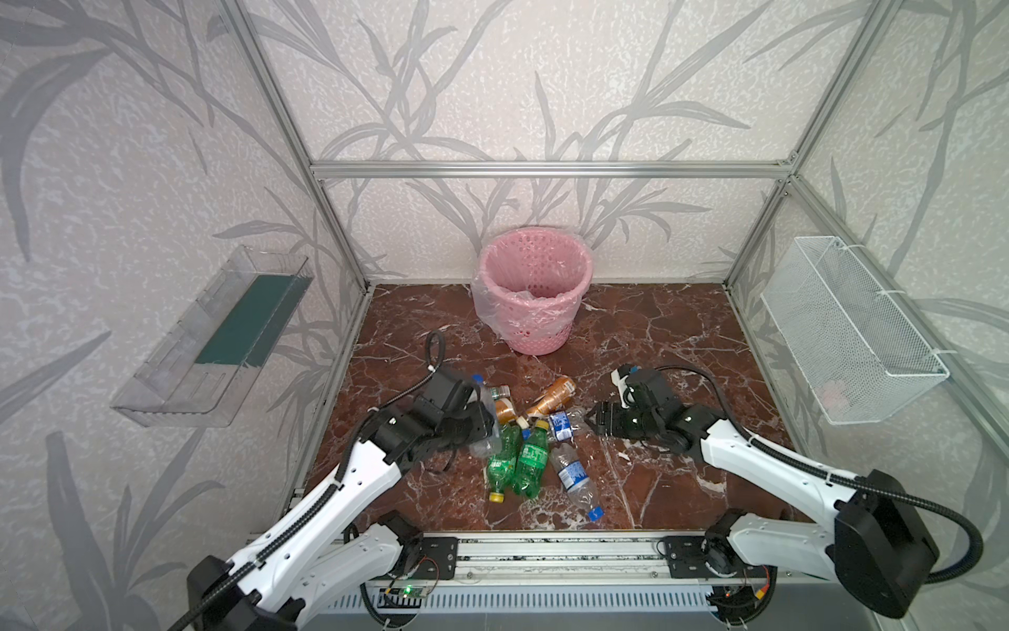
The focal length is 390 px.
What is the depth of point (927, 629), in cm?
66.8
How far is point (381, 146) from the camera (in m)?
0.95
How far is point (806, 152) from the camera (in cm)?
92.6
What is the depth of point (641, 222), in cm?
112.8
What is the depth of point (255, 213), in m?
0.81
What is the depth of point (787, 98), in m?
0.87
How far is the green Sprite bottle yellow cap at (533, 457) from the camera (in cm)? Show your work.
Actual size ~ 16.6 cm
Endpoints: (526, 496), (540, 418)
Size in pixels = sqrt((540 - 526)**2 + (496 - 418)**2) = 79 px
Depth = focal length * actual size / size in pixels = 390 * 16.6 / 79 = 81.9 cm
